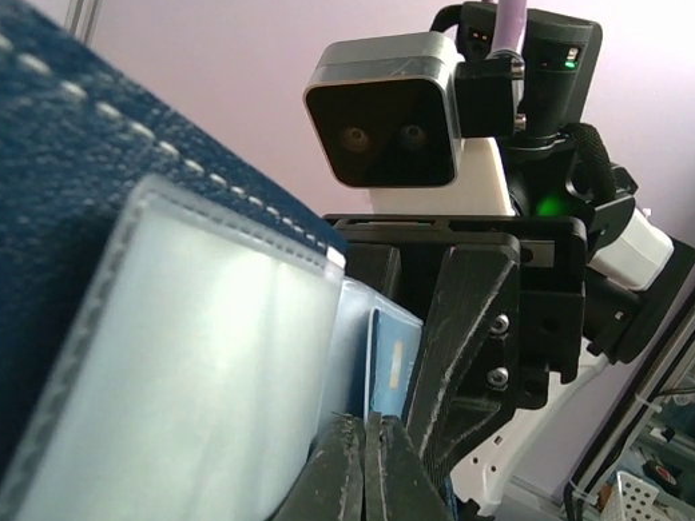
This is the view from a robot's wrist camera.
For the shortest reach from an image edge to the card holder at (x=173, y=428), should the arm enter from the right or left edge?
Left.

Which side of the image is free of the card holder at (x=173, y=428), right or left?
Right.

